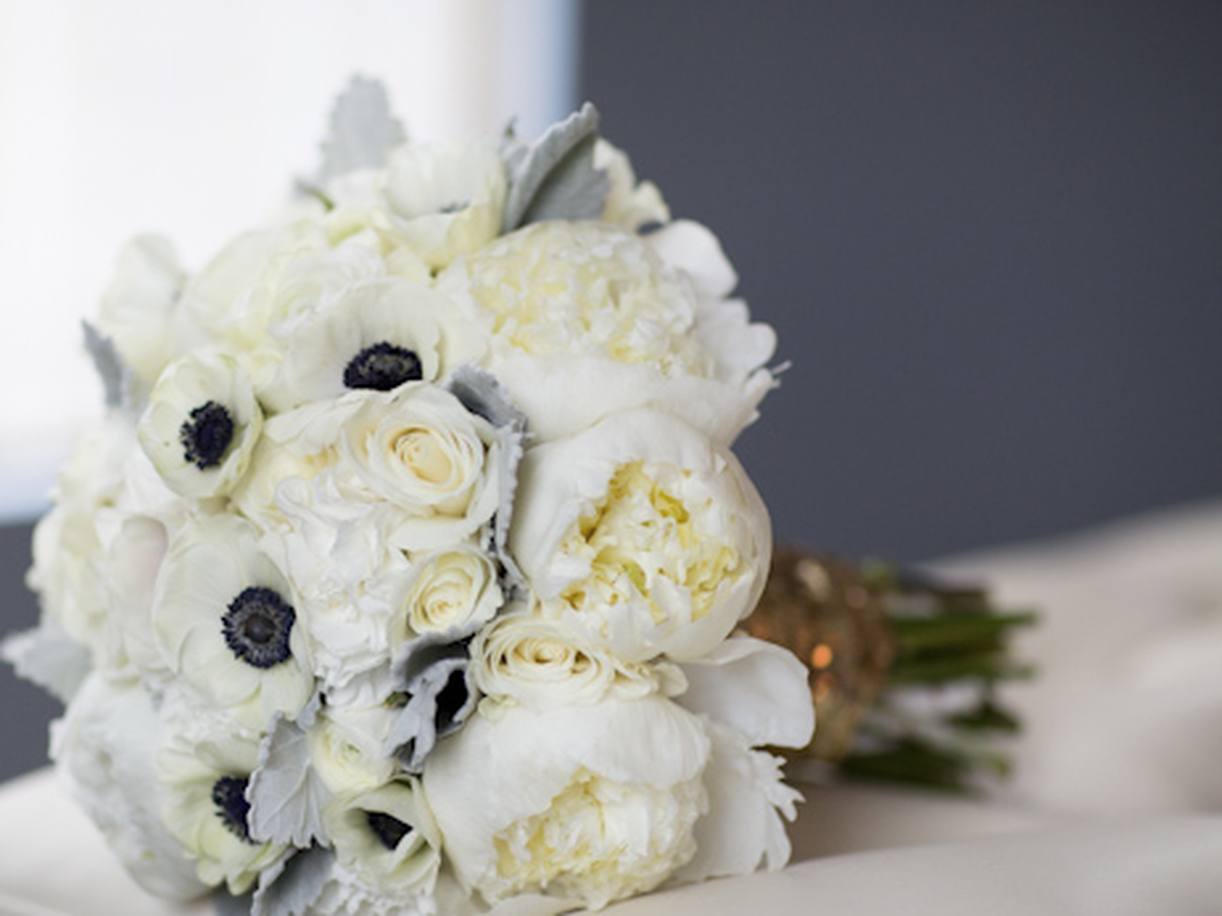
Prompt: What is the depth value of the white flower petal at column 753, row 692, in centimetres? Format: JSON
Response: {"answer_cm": 71.5}

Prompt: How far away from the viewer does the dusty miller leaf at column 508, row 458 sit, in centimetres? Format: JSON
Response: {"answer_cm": 67.7}

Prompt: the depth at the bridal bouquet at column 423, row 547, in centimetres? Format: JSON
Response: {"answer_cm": 68.2}

